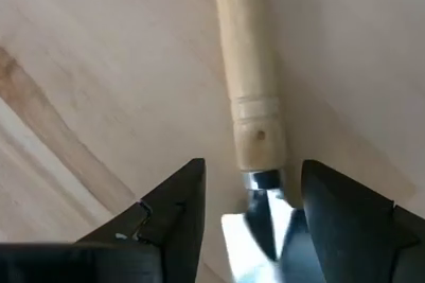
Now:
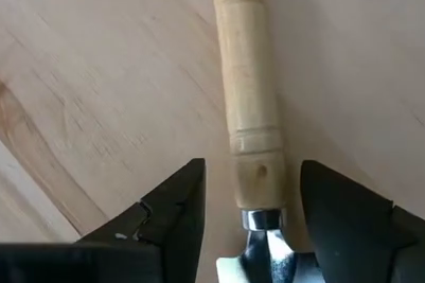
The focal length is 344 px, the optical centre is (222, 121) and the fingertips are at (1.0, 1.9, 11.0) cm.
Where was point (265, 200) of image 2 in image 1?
[264, 162]
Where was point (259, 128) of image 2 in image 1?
[257, 95]
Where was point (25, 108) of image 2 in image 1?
[37, 82]
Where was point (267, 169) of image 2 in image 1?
[266, 133]
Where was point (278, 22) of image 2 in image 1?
out of view
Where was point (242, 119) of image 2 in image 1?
[241, 86]
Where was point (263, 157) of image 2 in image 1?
[262, 122]
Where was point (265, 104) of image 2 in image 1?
[263, 73]
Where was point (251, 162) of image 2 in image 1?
[251, 127]
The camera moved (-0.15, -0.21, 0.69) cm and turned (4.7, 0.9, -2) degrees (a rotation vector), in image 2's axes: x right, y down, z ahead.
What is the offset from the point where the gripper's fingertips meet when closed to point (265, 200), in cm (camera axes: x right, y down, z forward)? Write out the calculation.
In image 1: (264, 162)
Lens distortion: small
Corrected for the turn = (264, 162) rotated by (-4.7, -0.9, 2) degrees = (257, 192)
Shift in x = 257 - 265 = -8 px, too small to triangulate
Depth by eye ≈ 11.0 cm
Right of the camera = (x - centre x) × depth / focal length = (265 - 222) × 11.0 / 344 = 1.4 cm
Down from the camera = (y - centre y) × depth / focal length = (200 - 121) × 11.0 / 344 = 2.5 cm
From the fingertips = (right, down, depth) - fingertips = (1.4, 2.5, 11.0) - (1.0, 1.9, 11.0) = (0.4, 0.6, 0.0) cm
Would closing now pinch that exact spot? yes
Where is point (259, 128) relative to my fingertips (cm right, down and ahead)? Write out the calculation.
In image 1: (257, 95)
Lens distortion: small
Corrected for the turn = (257, 95) rotated by (-4.7, -0.9, 2) degrees = (252, 124)
Shift in x = 252 - 259 = -7 px, too small to triangulate
Depth by eye ≈ 11.2 cm
Right of the camera = (x - centre x) × depth / focal length = (259 - 222) × 11.2 / 344 = 1.2 cm
Down from the camera = (y - centre y) × depth / focal length = (128 - 121) × 11.2 / 344 = 0.2 cm
From the fingertips = (right, down, depth) - fingertips = (1.2, 0.2, 11.2) - (1.0, 1.9, 11.0) = (0.2, -1.7, 0.2) cm
Would closing now pinch that exact spot? maybe
